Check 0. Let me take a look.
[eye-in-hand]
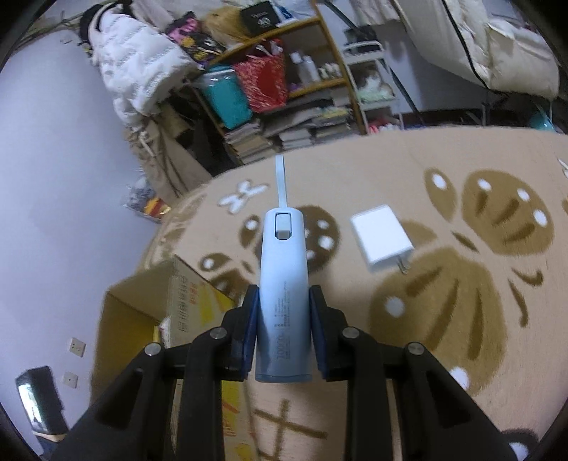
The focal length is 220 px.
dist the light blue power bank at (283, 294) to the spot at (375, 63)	1.257 meters.
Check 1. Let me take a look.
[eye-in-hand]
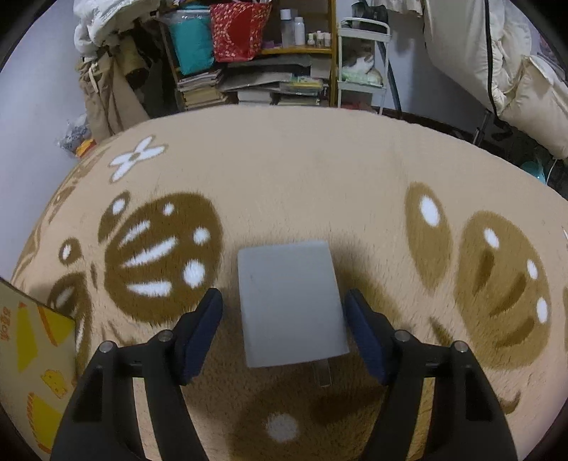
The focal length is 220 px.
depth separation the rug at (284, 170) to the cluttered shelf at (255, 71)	0.550 meters.
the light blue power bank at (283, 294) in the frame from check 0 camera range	0.106 meters.
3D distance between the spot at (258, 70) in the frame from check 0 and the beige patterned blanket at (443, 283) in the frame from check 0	0.911 meters.
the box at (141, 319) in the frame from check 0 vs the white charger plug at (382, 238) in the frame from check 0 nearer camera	The white charger plug.
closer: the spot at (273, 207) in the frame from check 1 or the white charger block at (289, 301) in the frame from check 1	The white charger block at (289, 301) in the frame from check 1.
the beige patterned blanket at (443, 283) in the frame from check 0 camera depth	0.172 meters.
